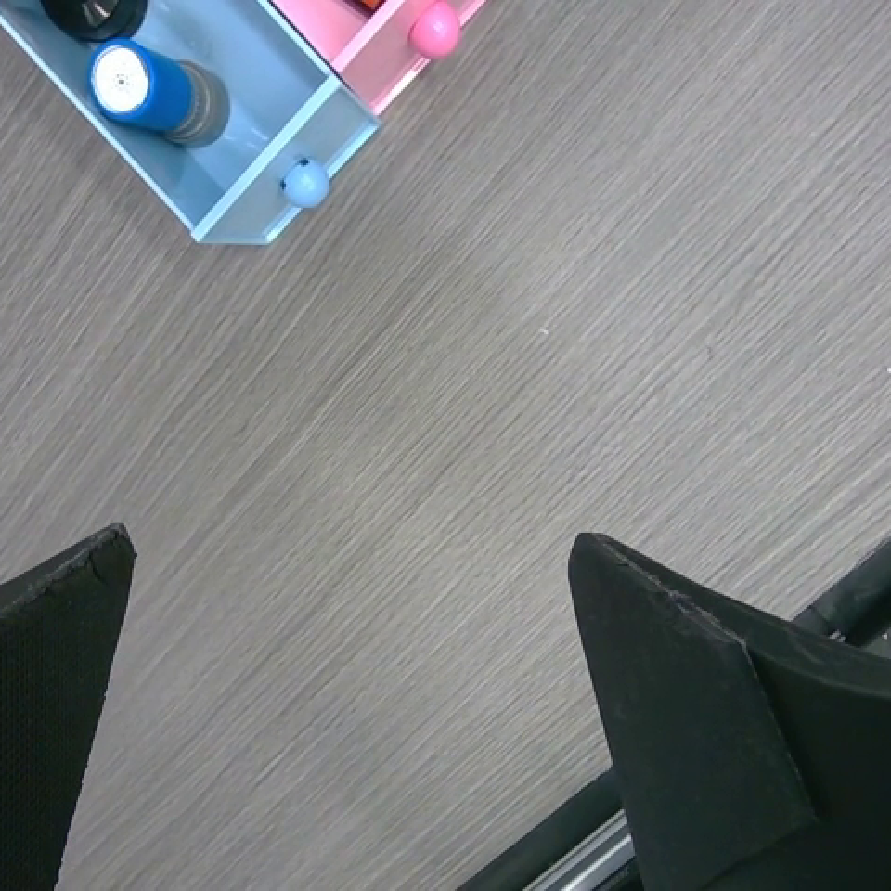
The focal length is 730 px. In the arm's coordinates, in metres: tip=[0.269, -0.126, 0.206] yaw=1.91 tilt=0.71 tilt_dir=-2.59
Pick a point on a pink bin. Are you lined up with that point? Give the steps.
Pink bin: pixel (379, 51)
Going straight down, the gripper lands at: (435, 413)
Gap right in the picture ≈ -0.018 m
Gap up in the picture ≈ 0.137 m
Picture right, in the arm's axes = (cos(yaw), sin(yaw)) = (cos(1.91), sin(1.91)) = (-0.333, 0.943)
Picture up, in the arm's axes = (-sin(yaw), cos(yaw)) = (-0.943, -0.333)
Move = gap right × picture right + gap up × picture up = -0.018 × (-0.333, 0.943) + 0.137 × (-0.943, -0.333) = (-0.123, -0.063) m
Goal = tip + move = (0.269, -0.126) + (-0.123, -0.063) = (0.146, -0.189) m
Distance to move = √((-0.123)² + (-0.063)²) = 0.138 m
Lined up (within 0.02 m)? 0.138 ≥ 0.02, so no
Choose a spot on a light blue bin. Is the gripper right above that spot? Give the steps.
Light blue bin: pixel (333, 129)
Going straight down, the gripper lands at: (435, 413)
Gap right in the picture ≈ -0.037 m
Gap up in the picture ≈ 0.114 m
Picture right, in the arm's axes = (cos(yaw), sin(yaw)) = (cos(1.91), sin(1.91)) = (-0.333, 0.943)
Picture up, in the arm's axes = (-sin(yaw), cos(yaw)) = (-0.943, -0.333)
Move = gap right × picture right + gap up × picture up = -0.037 × (-0.333, 0.943) + 0.114 × (-0.943, -0.333) = (-0.095, -0.073) m
Goal = tip + move = (0.269, -0.126) + (-0.095, -0.073) = (0.174, -0.199) m
Distance to move = √((-0.095)² + (-0.073)²) = 0.120 m
Lined up (within 0.02 m)? 0.120 ≥ 0.02, so no
